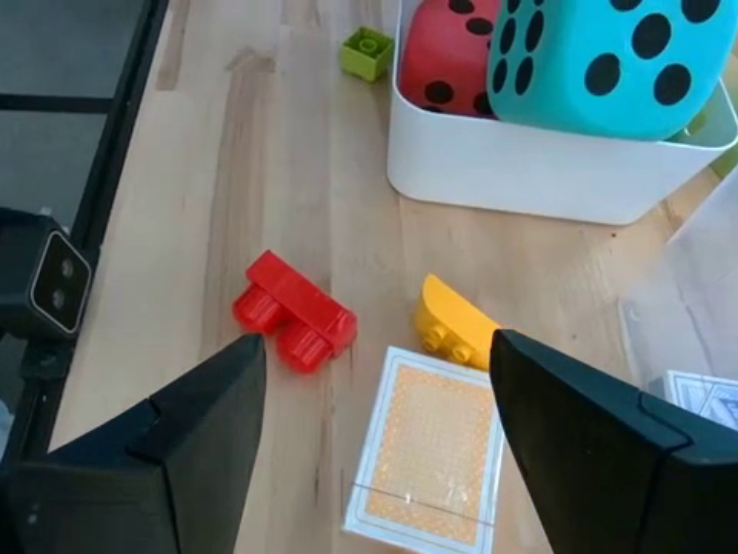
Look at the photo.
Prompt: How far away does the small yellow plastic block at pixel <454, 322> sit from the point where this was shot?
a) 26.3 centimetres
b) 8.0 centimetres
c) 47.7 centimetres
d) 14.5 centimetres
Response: a)

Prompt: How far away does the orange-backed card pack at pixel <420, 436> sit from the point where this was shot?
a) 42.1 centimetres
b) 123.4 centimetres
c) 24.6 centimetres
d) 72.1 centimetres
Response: c)

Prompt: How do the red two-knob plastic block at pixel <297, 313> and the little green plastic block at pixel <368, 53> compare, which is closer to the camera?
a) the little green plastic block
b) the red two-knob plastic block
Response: b)

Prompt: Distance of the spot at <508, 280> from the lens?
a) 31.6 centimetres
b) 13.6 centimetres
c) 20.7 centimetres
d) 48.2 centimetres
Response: a)

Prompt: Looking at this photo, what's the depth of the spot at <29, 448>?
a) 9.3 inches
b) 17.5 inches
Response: a)

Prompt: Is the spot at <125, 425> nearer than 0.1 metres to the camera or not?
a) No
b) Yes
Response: b)

